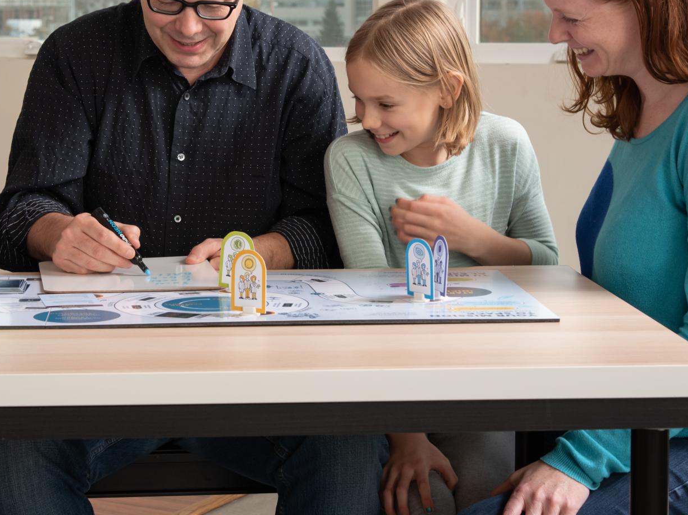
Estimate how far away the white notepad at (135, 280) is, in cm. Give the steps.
Endpoints: (41, 277), (217, 272)
Actual size ≈ 24.5 cm
Apparent size = √((217 - 41)² + (277 - 272)²) = 176 px
Focal length ≈ 990 px
Distance from the camera = focal length × actual size / apparent size = 990 × 24.5 / 176 = 137.8 cm
